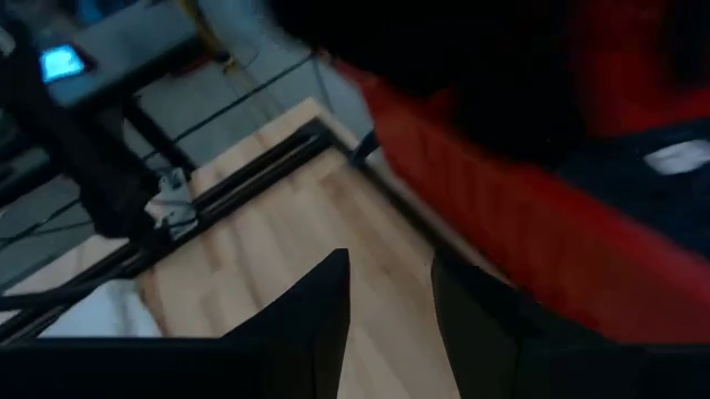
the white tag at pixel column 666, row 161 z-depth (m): 0.400
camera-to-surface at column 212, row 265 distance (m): 0.597
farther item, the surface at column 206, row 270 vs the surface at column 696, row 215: surface at column 206, row 270
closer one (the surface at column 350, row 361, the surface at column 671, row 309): surface at column 671, row 309
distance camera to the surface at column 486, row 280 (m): 0.081
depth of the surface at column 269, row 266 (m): 0.560
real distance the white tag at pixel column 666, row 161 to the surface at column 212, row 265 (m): 0.641
